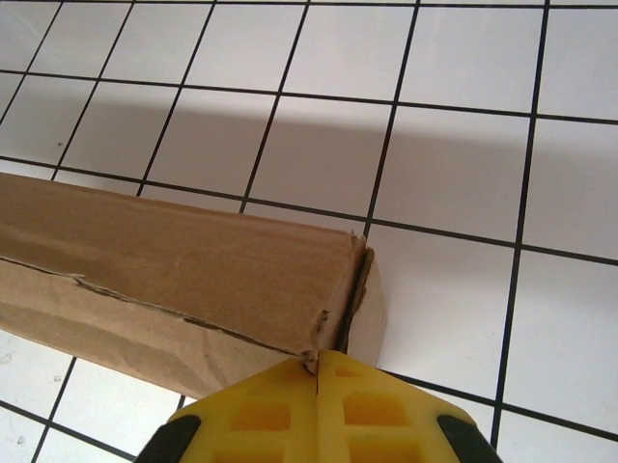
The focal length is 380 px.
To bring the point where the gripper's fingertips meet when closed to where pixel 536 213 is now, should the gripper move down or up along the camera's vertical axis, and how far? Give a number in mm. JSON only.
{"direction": "up", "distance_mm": 49}

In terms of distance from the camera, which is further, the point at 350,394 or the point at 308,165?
the point at 308,165

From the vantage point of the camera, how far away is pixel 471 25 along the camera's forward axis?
307mm

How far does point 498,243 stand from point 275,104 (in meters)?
0.208

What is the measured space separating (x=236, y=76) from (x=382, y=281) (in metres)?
0.227

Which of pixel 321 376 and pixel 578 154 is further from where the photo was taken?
pixel 578 154

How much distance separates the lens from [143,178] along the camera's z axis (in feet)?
1.093

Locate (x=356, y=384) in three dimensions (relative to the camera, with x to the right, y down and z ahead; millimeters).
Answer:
(9, 29, 74)

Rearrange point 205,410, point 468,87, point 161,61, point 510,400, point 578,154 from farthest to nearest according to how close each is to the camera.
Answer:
1. point 161,61
2. point 468,87
3. point 578,154
4. point 510,400
5. point 205,410

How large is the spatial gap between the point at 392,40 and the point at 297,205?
0.542ft

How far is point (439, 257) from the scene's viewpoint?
0.258 meters

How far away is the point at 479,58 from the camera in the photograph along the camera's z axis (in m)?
0.297

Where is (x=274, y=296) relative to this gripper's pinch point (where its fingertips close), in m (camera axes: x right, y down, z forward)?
(-0.011, -0.019, 0.003)

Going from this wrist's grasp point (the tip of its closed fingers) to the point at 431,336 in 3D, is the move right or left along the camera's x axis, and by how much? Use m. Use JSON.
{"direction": "right", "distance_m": 0.077}

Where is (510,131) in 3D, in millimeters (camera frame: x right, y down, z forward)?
(146, -75, 274)

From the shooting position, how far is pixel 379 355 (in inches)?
9.74

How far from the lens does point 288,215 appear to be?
29.2 centimetres

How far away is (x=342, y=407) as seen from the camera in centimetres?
6.7

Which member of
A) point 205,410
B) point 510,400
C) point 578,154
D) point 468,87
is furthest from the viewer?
point 468,87

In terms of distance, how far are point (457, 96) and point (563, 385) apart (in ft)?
0.687

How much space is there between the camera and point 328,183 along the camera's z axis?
0.293 metres

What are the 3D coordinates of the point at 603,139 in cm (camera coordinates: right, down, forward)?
(20.1, -6.6, 25.8)

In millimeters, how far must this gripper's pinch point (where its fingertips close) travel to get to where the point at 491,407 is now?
183

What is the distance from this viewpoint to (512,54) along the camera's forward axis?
0.957 feet

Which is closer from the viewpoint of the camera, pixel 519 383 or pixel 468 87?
pixel 519 383

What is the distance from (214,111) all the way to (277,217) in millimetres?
122

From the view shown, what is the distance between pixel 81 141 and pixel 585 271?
0.427 meters
